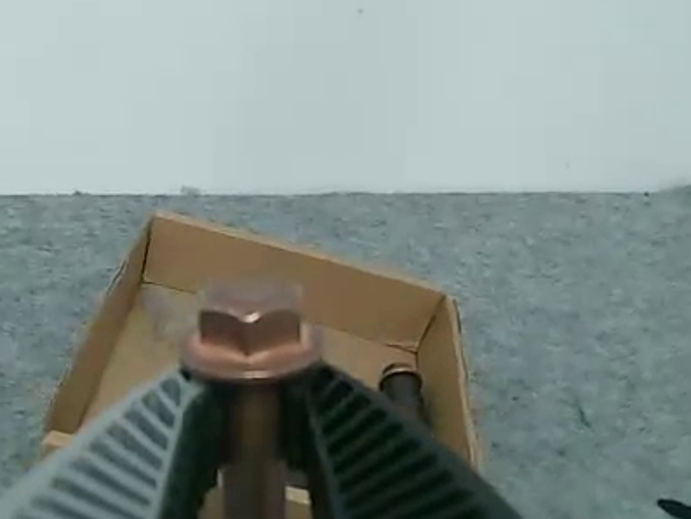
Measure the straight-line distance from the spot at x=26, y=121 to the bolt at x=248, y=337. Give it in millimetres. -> Approx. 493 mm
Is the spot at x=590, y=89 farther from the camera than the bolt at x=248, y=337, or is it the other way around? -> The spot at x=590, y=89
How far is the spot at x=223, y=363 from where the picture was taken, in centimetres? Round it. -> Approx. 12 cm
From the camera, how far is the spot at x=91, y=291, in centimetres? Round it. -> Approx. 50 cm
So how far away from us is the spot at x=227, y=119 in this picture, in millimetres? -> Approx. 603 mm
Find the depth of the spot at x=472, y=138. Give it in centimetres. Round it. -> Approx. 71 cm
